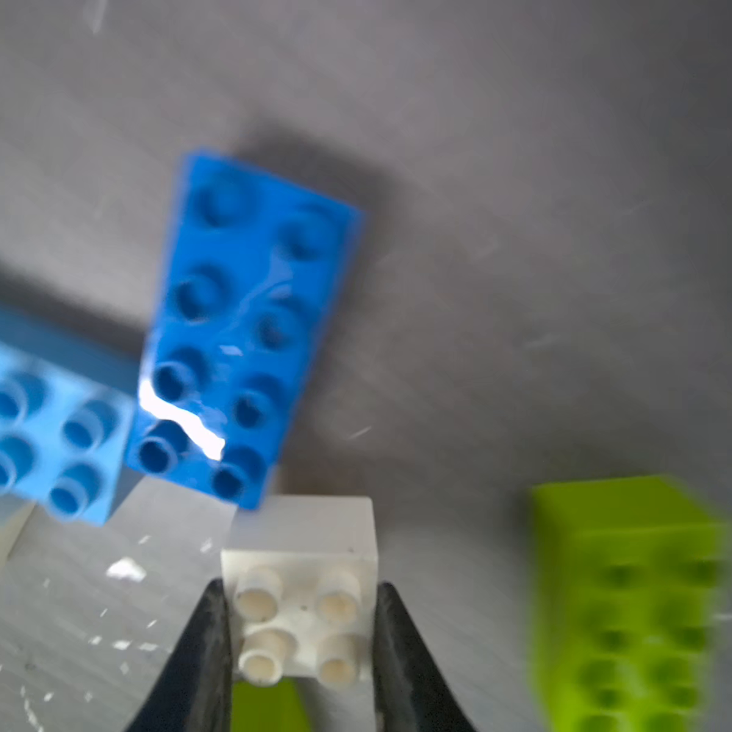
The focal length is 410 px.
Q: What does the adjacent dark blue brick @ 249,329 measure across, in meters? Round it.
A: 0.03
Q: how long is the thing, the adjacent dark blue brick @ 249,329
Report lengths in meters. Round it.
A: 0.06
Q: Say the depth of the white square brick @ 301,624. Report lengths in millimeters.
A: 85
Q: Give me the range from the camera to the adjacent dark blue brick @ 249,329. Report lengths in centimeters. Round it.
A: 8
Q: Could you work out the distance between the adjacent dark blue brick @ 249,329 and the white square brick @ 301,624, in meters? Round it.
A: 0.06
